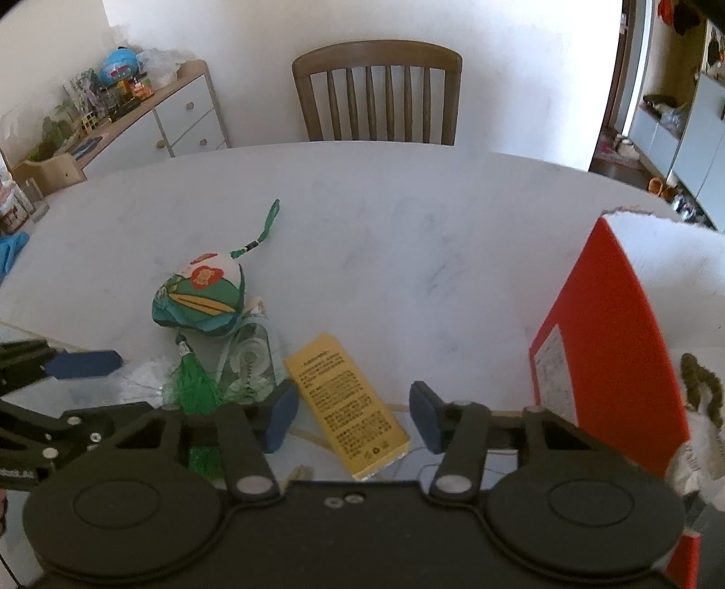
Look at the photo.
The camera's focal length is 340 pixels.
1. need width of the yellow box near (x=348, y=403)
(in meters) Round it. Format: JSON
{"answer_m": 0.03}
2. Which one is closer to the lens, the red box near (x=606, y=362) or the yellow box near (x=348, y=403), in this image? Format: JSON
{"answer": "red box"}
